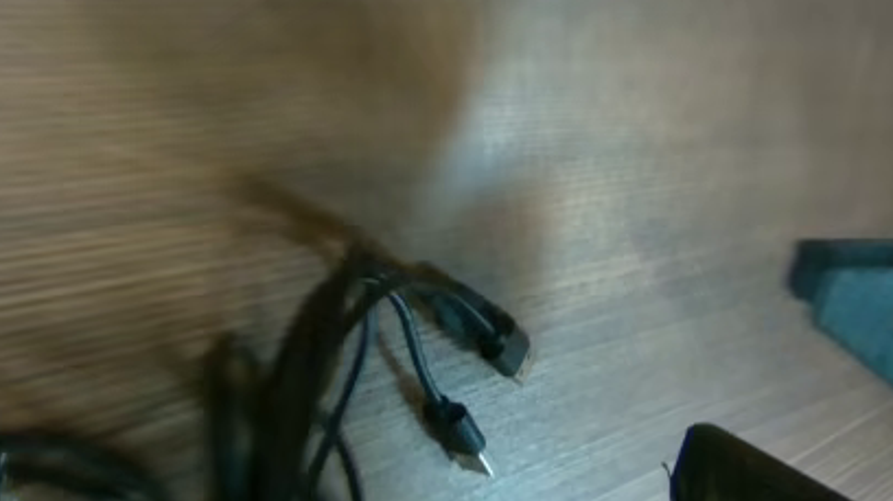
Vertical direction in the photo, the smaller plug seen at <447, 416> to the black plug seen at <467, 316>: up.
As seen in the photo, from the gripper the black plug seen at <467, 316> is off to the right.
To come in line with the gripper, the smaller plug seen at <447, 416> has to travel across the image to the left.
